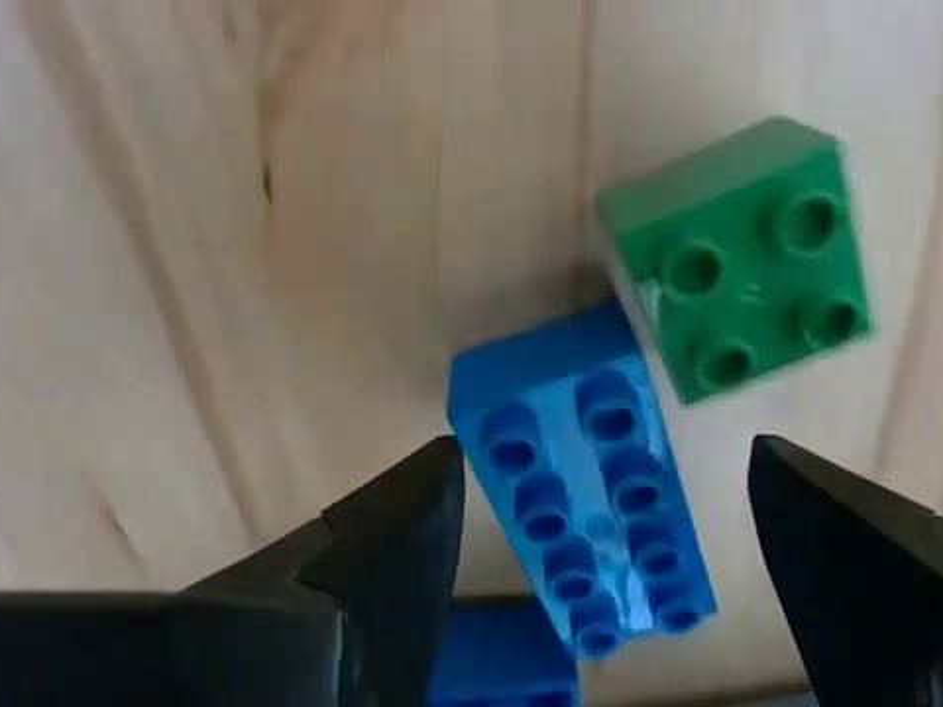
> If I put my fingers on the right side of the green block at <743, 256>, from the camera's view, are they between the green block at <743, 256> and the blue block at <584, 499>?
no
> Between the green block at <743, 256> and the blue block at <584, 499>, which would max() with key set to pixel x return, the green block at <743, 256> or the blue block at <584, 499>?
the green block
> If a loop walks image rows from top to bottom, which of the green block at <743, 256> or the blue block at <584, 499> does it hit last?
the blue block
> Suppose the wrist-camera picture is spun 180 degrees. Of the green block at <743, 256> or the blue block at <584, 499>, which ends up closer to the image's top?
the blue block
